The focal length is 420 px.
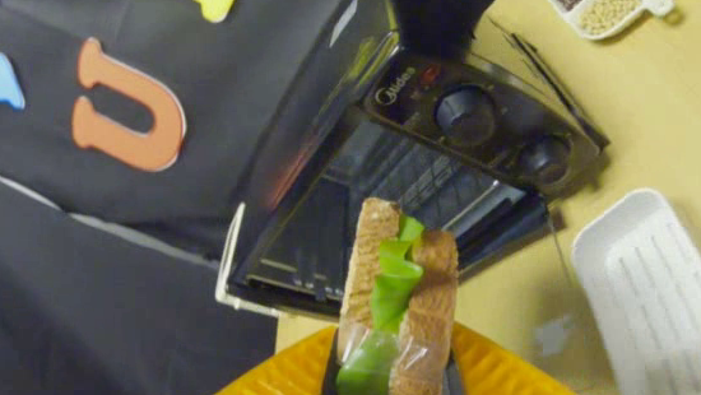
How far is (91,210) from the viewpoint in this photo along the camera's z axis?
0.984 meters

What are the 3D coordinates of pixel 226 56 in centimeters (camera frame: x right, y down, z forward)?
(-22.3, -27.4, 65.3)

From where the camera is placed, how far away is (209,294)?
853 mm

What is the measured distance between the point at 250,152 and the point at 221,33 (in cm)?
27.9

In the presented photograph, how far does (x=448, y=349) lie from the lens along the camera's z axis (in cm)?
10.4

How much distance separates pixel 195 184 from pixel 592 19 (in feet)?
2.743

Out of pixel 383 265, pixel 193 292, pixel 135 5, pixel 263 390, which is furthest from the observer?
pixel 193 292

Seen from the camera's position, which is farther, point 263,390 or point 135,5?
point 135,5

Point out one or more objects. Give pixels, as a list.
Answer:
- oven [405,182]

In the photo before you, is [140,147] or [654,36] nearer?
[654,36]

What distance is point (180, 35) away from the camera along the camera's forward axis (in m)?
0.625

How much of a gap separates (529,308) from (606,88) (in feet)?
0.838

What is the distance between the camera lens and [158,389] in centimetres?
89.5

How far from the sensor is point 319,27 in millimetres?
605

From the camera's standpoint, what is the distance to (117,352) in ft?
2.780

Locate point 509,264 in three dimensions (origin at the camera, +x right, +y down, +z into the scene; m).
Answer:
(0.158, 0.079, 0.385)

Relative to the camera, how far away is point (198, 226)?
98.3cm

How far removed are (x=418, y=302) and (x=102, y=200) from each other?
3.558ft
